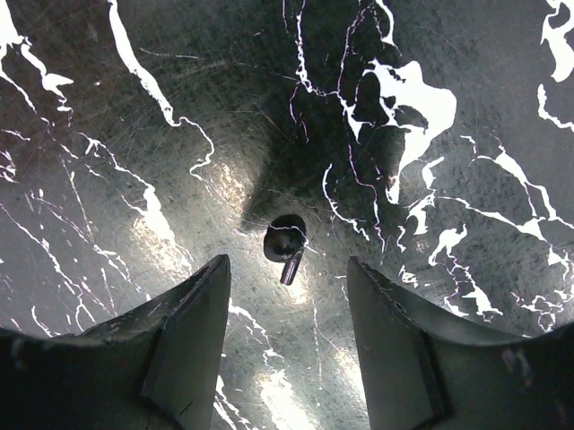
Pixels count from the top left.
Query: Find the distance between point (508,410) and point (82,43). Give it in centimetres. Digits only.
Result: 17.3
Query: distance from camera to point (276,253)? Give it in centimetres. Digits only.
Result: 15.7
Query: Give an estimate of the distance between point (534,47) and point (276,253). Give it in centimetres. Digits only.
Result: 12.5
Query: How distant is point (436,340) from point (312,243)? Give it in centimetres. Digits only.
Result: 10.6
